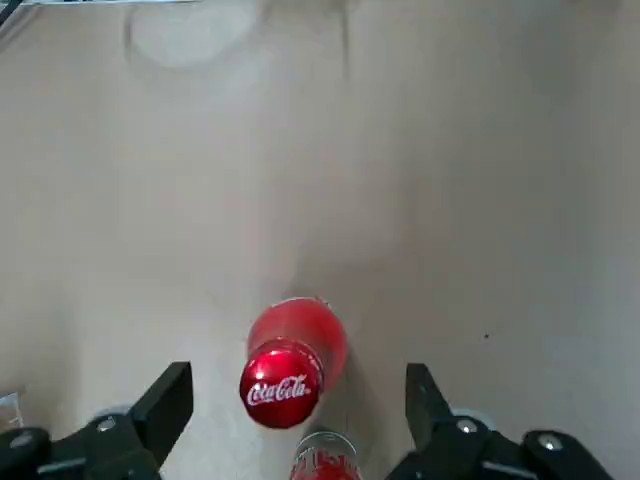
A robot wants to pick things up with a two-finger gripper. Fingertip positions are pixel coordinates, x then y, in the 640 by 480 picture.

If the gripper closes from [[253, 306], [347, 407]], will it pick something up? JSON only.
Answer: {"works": true}

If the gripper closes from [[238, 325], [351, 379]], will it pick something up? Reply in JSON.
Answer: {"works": true}

